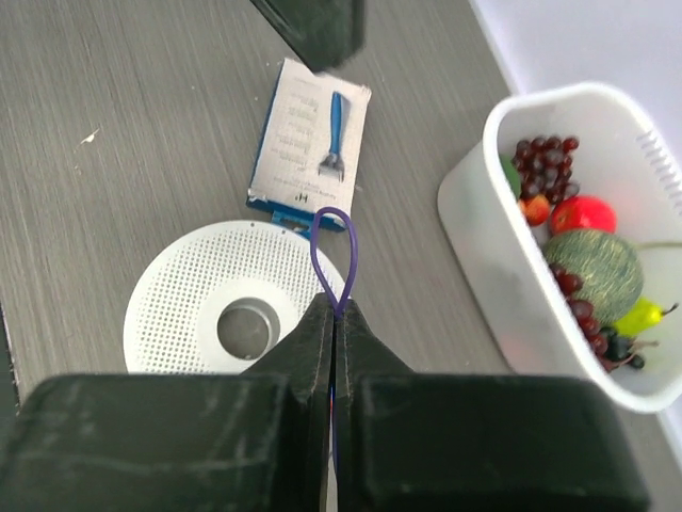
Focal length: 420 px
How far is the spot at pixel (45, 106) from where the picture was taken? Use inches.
Roughly 16.6 inches.
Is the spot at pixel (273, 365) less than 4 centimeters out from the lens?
No.
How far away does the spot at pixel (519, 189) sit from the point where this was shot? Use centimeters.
Roughly 46.7 centimeters.
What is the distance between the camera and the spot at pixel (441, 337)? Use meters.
Roughly 0.499 meters.
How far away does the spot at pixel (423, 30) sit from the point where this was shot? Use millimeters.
Roughly 638 millimeters.
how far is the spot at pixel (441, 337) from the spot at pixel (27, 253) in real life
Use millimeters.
Roughly 437 millimeters.
